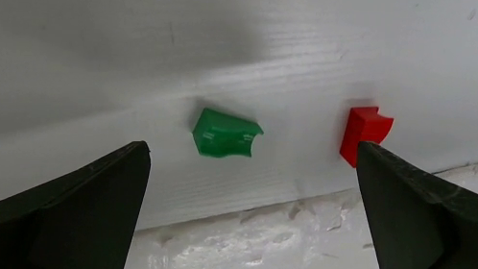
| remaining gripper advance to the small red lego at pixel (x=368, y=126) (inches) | 1.6 |
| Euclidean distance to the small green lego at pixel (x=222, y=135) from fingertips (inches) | 1.3 |
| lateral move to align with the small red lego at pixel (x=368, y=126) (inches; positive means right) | +2.5 |
